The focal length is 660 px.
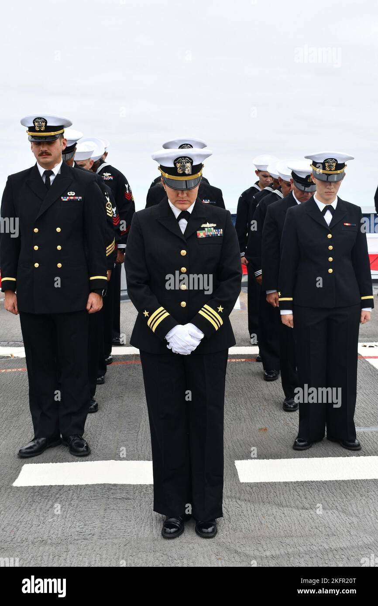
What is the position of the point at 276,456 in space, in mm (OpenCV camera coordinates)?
(589, 1038, 4465)

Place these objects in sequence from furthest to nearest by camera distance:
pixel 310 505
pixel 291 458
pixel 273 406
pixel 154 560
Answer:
pixel 273 406 → pixel 291 458 → pixel 310 505 → pixel 154 560

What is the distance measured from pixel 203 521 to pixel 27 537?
0.91m

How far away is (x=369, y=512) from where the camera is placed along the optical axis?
3.62 m

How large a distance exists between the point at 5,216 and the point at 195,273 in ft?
5.50

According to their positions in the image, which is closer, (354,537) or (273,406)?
(354,537)

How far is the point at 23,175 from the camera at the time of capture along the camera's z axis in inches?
171

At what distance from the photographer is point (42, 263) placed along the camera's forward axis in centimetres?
431

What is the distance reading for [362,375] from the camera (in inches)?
247

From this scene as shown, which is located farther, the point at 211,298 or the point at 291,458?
the point at 291,458

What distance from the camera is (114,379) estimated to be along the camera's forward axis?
6.34m

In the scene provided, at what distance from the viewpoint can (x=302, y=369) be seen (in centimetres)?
460

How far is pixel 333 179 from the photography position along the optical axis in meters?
4.34

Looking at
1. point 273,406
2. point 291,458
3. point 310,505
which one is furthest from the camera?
point 273,406

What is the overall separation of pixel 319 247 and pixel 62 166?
5.87 ft

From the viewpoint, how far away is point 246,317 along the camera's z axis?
30.3 feet

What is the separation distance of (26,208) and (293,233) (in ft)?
5.83

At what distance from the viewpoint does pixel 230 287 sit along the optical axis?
333 cm

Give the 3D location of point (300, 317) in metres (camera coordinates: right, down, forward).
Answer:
(0.76, 0.10, 4.53)

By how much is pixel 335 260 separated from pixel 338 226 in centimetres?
23

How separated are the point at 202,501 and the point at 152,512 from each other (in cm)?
39

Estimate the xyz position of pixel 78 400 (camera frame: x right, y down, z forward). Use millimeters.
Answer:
(-757, 670, 4535)

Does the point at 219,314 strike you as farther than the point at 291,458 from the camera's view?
No
